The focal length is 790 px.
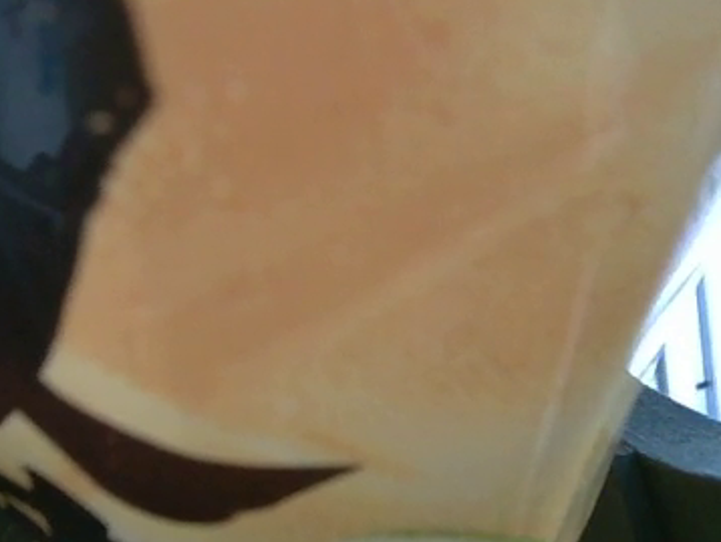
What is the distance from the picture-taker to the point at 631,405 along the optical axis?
0.085 m

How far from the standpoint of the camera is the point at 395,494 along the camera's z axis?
0.213 feet

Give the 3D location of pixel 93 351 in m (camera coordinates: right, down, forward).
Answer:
(-0.019, 0.006, 0.056)

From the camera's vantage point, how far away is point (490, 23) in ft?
0.152

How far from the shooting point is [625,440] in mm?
75

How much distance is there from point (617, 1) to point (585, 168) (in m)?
0.011

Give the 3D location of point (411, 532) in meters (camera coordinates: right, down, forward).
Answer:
(0.004, 0.022, 0.068)

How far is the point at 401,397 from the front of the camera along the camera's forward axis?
59 millimetres

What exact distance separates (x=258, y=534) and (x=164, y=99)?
1.49 inches

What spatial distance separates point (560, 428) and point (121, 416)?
0.114 ft

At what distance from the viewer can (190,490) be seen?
0.063 m

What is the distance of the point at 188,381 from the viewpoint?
0.186 ft

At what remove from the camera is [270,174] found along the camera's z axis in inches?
1.94

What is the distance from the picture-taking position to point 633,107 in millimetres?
52

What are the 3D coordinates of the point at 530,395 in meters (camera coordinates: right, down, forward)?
(0.013, 0.009, 0.062)
